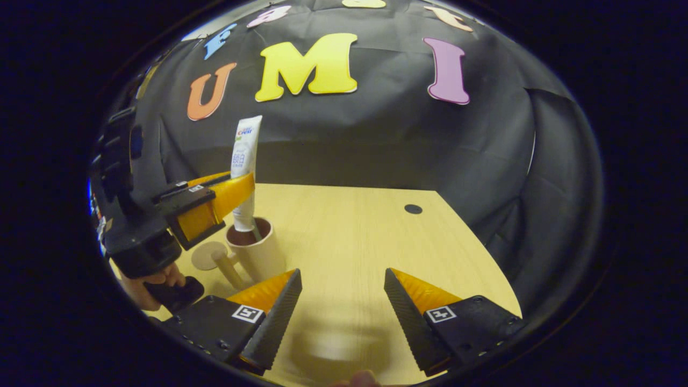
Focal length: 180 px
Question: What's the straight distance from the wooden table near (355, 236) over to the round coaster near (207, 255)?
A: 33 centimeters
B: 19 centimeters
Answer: A

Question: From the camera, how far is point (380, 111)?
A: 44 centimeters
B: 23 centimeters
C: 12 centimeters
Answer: A

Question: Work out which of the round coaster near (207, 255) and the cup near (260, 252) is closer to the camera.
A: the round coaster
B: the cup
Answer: B

